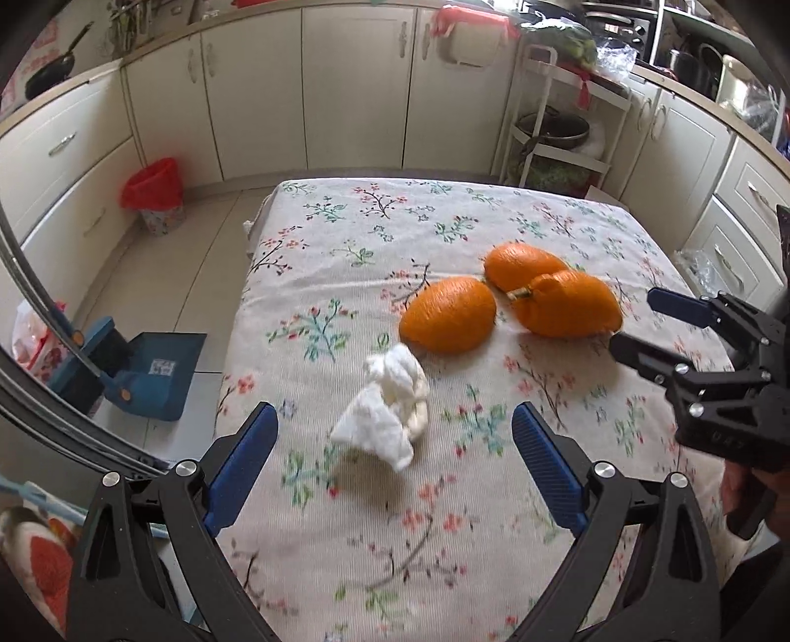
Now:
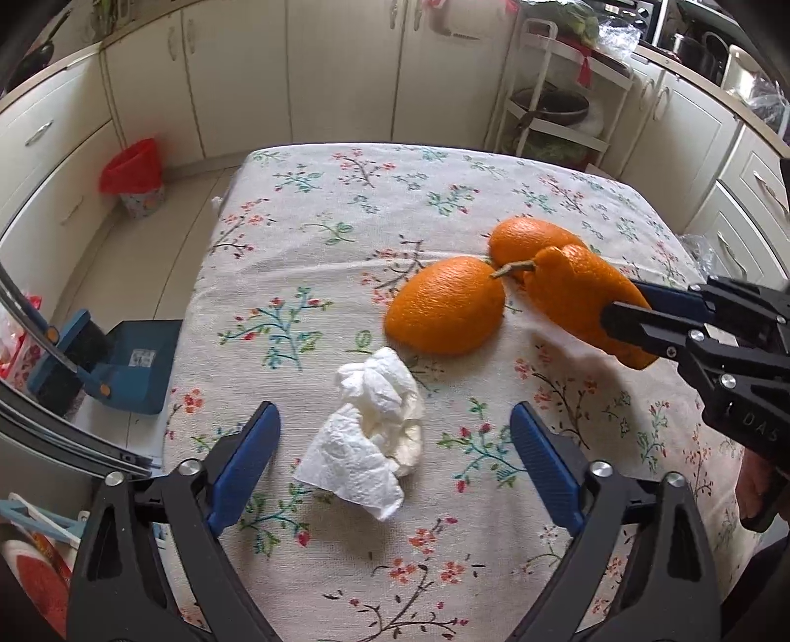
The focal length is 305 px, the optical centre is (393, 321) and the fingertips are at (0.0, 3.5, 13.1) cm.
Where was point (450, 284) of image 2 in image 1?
[451, 298]
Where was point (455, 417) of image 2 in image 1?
[454, 398]
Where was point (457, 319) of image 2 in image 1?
[457, 325]
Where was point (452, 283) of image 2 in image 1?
[453, 297]
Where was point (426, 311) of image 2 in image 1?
[432, 318]
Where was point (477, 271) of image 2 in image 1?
[473, 287]
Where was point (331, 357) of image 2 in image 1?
[358, 352]
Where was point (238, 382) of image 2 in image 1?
[284, 370]
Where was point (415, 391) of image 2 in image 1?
[423, 377]
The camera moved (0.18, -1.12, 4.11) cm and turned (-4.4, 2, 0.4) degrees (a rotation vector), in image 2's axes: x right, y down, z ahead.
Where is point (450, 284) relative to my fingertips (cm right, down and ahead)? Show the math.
Match in image 1: (451, 298)
Lens distortion: too large to triangulate
Depth ≈ 14.3 cm
Right of the camera = (x - centre x) * depth / focal length = (450 - 393) * 14.3 / 305 = 2.7 cm
Down from the camera = (y - centre y) * depth / focal length = (284 - 321) * 14.3 / 305 = -1.7 cm
From the fingertips = (right, down, depth) - fingertips = (2.7, -1.7, 14.3) - (0.0, 3.5, 13.1) = (2.7, -5.2, 1.2) cm
Is that point where the fingertips would close? no
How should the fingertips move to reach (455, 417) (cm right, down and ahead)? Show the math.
Match in image 1: (454, 398)
Lens distortion: small
With the camera's turn undone = (454, 398) rotated by (4.4, -2, -0.4) degrees = (443, 373)
Parallax in y = 373 - 417 = -44 px
Pixels from centre = 373 - 321 = 52 px
Depth = (focal length * move down - pixels from centre * move ahead) / parallax = (305 * (-1.12) - 52 * 4.11) / (-44) = (-341.6 - 213.72) / (-44) = -555.32 / (-44) = 12.6 cm
Right of the camera ≈ 2.7 cm
Down from the camera ≈ 4.2 cm
From the fingertips = (right, down, depth) - fingertips = (2.7, 4.2, 12.6) - (0.0, 3.5, 13.1) = (2.7, 0.7, -0.5) cm
Is that point where the fingertips would close? maybe
